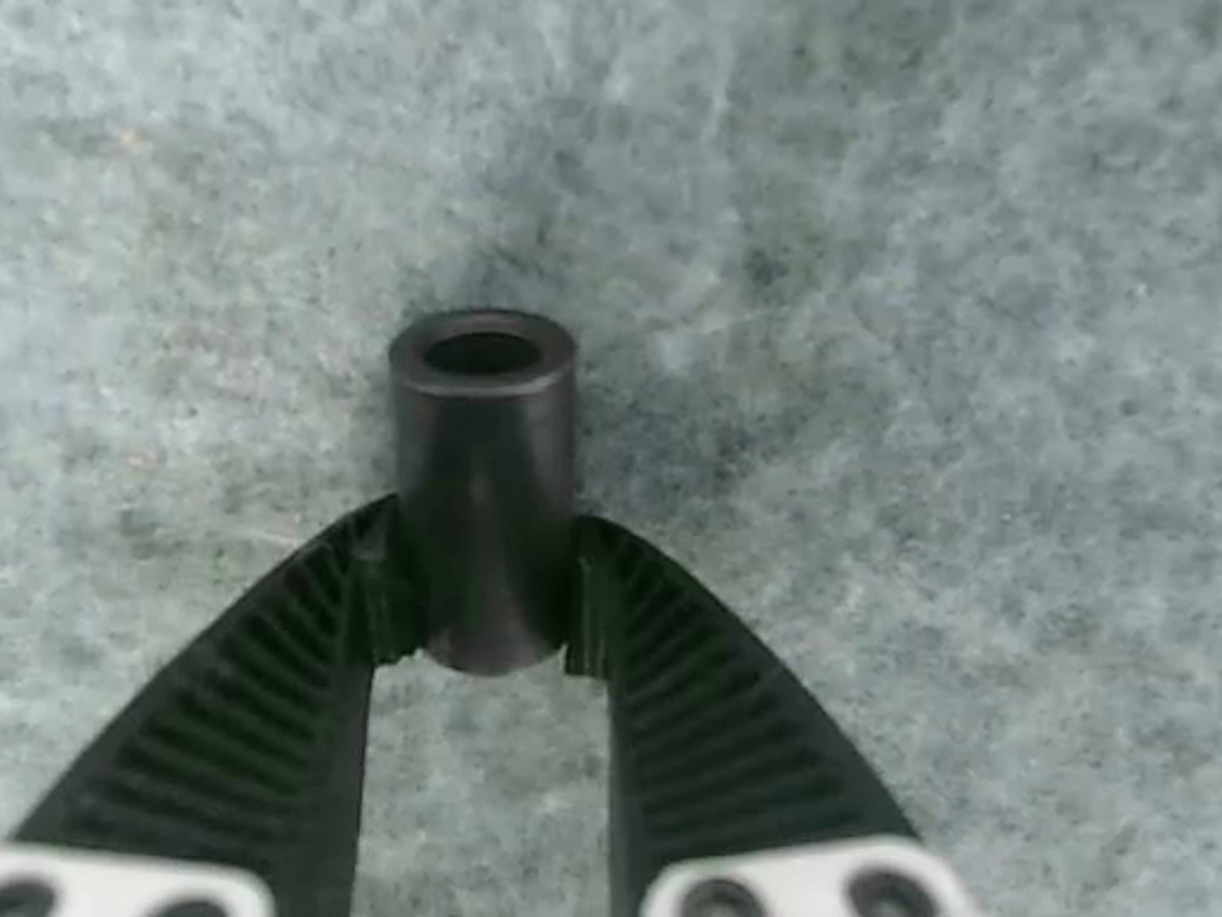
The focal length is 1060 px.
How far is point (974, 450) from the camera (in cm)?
12.3
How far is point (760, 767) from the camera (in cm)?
8.6
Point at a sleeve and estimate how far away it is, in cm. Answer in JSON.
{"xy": [480, 450], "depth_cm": 10.3}
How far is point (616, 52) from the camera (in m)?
0.110
